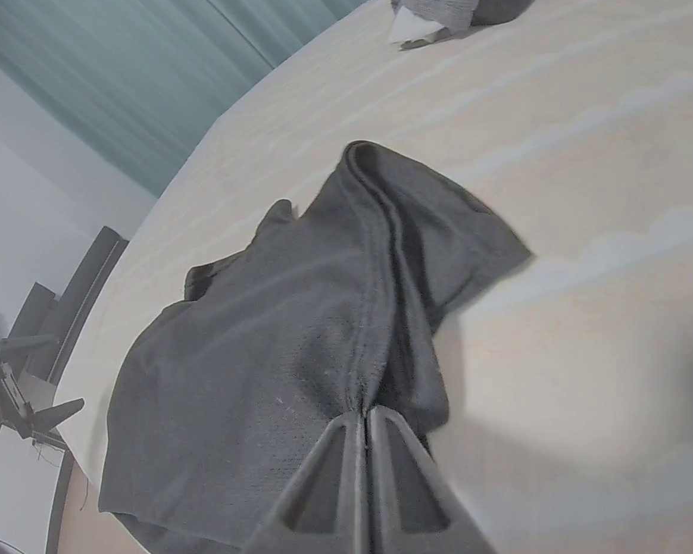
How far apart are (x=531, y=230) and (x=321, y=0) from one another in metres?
1.62

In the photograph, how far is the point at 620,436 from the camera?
0.06m

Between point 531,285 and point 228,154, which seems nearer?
point 531,285

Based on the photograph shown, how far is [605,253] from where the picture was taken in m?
0.09

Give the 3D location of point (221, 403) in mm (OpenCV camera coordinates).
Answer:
(-66, 67, 152)

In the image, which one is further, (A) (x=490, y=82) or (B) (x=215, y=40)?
(B) (x=215, y=40)

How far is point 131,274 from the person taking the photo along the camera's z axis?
630 millimetres

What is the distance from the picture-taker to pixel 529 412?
85mm

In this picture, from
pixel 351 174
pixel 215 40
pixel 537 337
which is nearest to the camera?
pixel 537 337

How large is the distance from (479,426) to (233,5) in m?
1.84

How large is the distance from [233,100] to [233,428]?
1.96 metres

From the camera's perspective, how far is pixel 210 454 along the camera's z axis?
0.470 ft

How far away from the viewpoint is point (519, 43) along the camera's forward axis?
183 mm

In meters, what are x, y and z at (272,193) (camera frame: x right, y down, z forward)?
(-0.077, -0.086, 0.310)

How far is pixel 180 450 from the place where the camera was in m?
0.16

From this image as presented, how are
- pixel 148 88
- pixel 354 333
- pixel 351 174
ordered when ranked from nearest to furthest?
pixel 354 333 < pixel 351 174 < pixel 148 88

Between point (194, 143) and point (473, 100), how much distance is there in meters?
2.23

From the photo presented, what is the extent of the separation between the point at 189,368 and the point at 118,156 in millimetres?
2734

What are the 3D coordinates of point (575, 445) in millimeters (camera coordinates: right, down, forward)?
(66, 51, 71)

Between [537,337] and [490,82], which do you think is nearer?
[537,337]

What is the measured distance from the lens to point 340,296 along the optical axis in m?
0.14

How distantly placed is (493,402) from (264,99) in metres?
0.87

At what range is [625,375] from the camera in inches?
2.77
